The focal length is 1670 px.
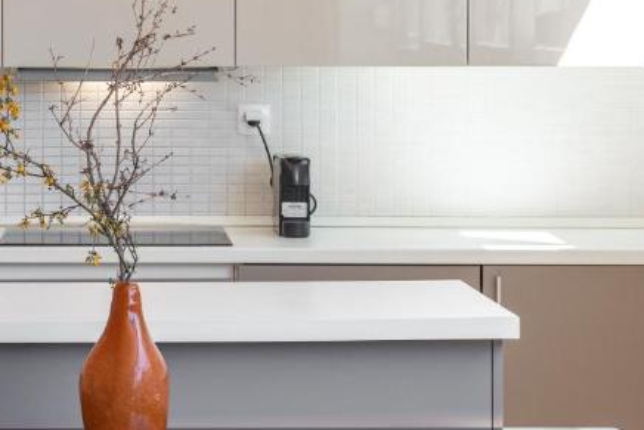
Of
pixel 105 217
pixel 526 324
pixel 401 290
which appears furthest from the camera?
pixel 526 324

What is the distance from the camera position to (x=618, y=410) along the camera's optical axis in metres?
4.66

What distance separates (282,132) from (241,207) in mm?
267

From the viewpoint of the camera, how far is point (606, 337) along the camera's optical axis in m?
4.65

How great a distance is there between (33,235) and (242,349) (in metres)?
1.90

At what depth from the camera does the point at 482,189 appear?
5.30 meters

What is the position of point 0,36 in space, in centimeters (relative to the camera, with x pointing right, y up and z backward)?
(-91, 51, -474)

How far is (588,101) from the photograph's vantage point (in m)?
5.30

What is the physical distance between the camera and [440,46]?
485 cm

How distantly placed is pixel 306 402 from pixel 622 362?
5.92 feet

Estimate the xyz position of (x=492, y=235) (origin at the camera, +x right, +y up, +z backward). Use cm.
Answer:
(49, -6, -492)

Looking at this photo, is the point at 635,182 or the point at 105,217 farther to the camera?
the point at 635,182

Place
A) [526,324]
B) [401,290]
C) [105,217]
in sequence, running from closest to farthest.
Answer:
[105,217], [401,290], [526,324]

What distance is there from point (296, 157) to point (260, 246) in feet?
1.60

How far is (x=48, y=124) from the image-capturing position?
17.0 ft

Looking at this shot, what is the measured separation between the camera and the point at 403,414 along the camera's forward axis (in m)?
3.07

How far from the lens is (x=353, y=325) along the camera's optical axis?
298 centimetres

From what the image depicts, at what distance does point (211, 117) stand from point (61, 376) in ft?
7.63

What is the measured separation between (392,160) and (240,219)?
1.66 feet

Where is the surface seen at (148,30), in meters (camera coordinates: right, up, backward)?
(-0.50, 0.53, -4.79)

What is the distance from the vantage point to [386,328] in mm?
2989

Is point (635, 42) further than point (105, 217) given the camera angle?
Yes

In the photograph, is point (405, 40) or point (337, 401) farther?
point (405, 40)
